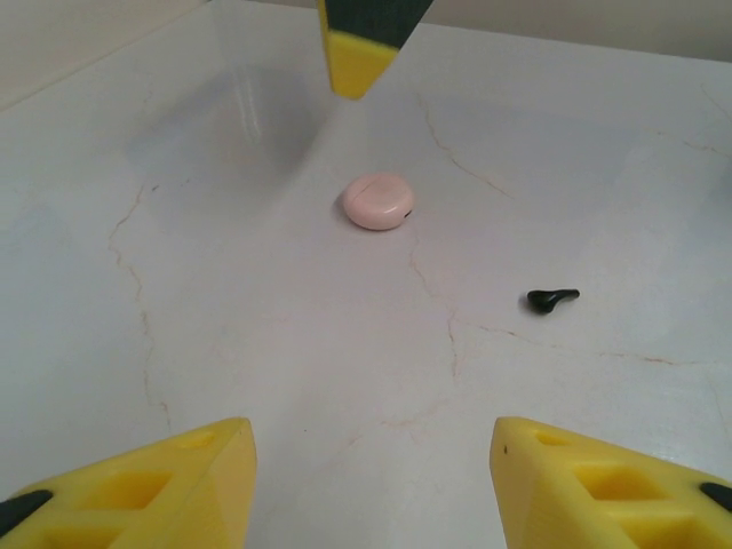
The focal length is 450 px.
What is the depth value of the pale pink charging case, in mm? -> About 306 millimetres.
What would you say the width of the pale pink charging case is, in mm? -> roughly 48 millimetres
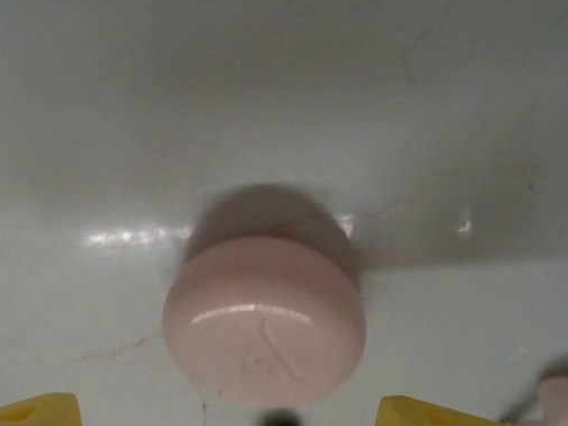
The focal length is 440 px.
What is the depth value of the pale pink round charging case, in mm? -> About 98 millimetres.
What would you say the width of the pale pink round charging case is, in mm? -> roughly 48 millimetres
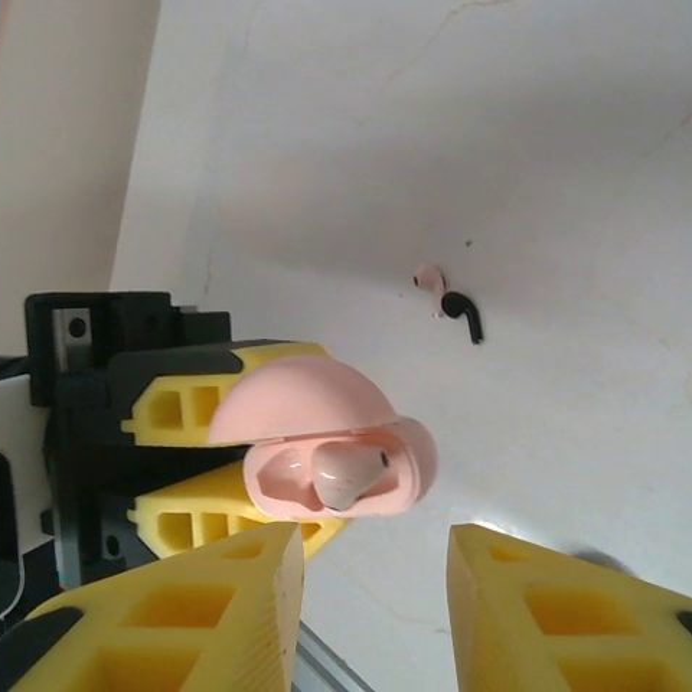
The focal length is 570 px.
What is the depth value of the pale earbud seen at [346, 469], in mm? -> About 120 millimetres.
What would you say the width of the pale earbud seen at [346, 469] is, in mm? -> roughly 15 millimetres
